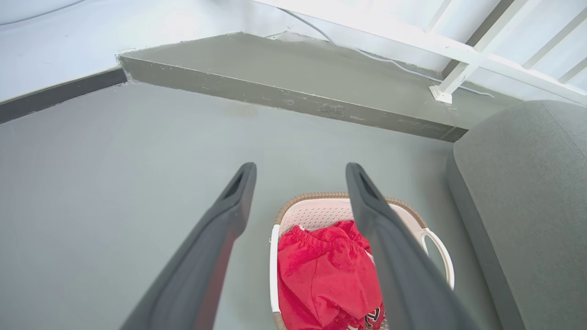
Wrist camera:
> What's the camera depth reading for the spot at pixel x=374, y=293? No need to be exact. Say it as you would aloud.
thirty-four centimetres
